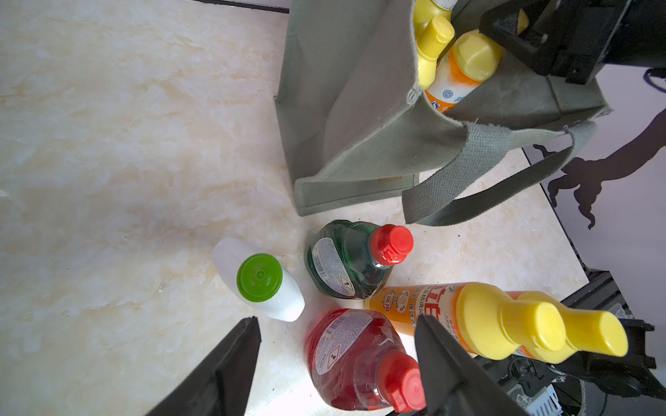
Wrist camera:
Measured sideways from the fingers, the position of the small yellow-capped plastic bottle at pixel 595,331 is 0.189 metres to the right.
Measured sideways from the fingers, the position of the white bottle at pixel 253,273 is 0.051 metres to the left.
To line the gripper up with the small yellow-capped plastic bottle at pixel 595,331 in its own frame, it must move 0.069 metres down.
